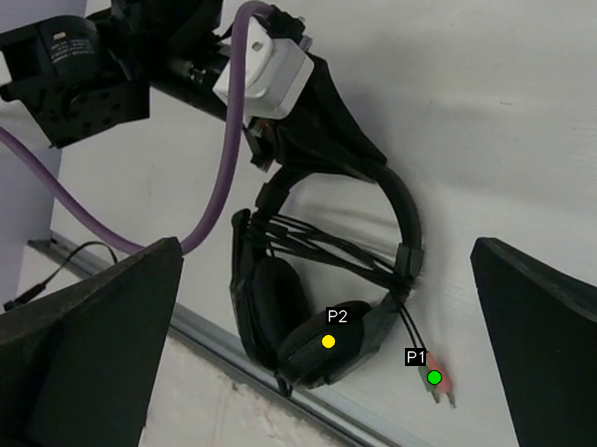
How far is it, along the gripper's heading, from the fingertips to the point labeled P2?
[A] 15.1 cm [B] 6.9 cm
B
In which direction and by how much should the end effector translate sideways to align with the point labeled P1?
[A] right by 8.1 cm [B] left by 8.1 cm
A
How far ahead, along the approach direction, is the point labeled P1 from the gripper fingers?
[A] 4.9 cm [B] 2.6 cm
A
